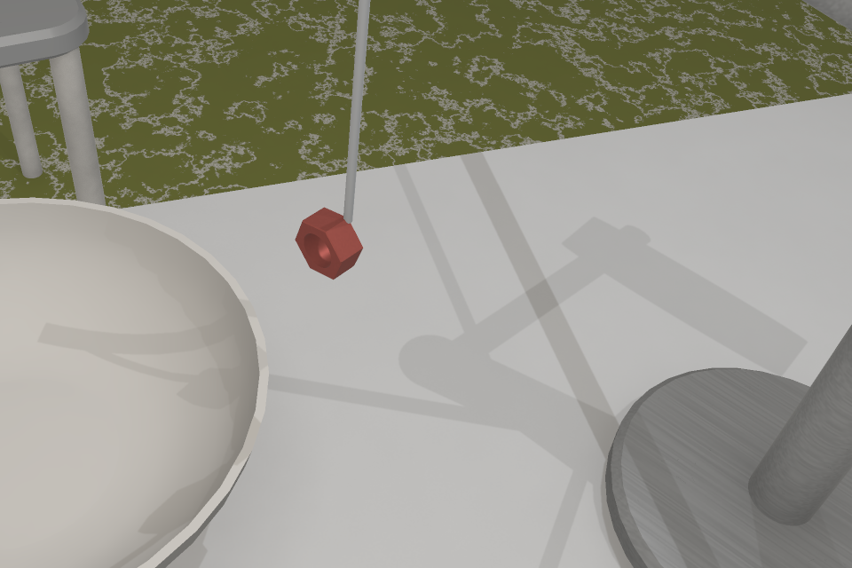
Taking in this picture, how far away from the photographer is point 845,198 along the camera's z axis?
1.586 feet

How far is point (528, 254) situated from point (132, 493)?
0.668 ft

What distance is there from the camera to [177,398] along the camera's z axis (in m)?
0.332

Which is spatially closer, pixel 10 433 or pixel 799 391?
pixel 10 433

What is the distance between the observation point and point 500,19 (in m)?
1.853

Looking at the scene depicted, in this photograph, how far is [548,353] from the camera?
38.2 centimetres

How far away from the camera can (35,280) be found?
0.351 metres

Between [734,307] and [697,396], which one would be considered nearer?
[697,396]

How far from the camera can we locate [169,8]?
173.4 centimetres

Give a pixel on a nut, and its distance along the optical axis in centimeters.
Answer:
[335, 240], 24.6 centimeters

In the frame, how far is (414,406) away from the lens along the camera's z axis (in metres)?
0.355

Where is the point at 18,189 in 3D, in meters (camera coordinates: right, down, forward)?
(-0.594, -0.138, 1.339)

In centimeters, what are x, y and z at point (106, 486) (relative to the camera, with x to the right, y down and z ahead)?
(-10.8, 6.9, 31.1)

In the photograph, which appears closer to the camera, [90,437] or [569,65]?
[90,437]

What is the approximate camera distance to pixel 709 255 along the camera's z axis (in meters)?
0.438

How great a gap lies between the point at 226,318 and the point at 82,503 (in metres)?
0.078

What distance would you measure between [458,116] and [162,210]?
4.011 ft

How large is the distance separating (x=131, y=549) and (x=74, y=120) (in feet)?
2.300
